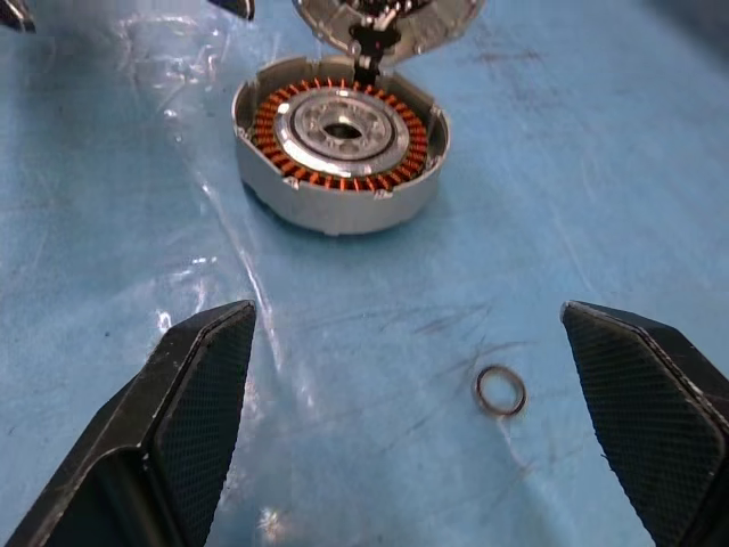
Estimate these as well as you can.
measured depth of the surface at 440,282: 0.190 m
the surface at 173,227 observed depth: 0.185 m
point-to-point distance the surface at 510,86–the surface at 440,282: 0.174 m
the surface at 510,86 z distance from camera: 0.290 m
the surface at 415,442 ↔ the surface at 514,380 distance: 0.047 m
